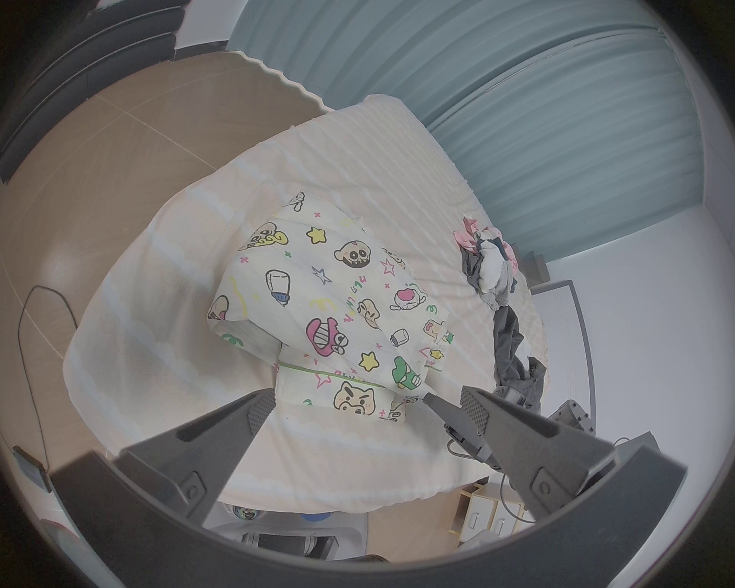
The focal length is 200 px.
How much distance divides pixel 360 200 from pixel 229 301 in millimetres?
288

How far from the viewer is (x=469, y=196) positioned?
37.47 inches

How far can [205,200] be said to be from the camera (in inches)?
7.04

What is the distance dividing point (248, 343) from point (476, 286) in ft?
2.06

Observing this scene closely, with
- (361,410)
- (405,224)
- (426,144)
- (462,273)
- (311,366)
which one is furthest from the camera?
(426,144)

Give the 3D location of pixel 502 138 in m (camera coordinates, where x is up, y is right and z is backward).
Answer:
(1.028, 0.887, -0.934)

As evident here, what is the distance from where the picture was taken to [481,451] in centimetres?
15.5

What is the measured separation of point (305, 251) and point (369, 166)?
319 millimetres

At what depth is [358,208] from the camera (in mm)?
341

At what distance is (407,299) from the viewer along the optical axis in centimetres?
28.5

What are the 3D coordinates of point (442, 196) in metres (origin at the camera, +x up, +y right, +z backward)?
(0.352, 0.272, -0.650)

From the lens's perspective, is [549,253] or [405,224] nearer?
[405,224]

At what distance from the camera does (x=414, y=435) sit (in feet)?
0.90

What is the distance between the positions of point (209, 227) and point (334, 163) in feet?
0.86

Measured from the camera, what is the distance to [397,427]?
0.26m

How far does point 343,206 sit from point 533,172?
1605mm

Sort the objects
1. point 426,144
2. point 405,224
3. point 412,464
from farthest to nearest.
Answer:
point 426,144 → point 405,224 → point 412,464

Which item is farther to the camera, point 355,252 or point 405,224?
point 405,224

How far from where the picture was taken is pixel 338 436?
200mm

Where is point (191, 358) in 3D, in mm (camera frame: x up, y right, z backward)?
(-57, -153, -134)

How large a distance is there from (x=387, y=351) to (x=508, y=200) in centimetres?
173.1

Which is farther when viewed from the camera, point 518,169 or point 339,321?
point 518,169

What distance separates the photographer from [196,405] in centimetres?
12.4
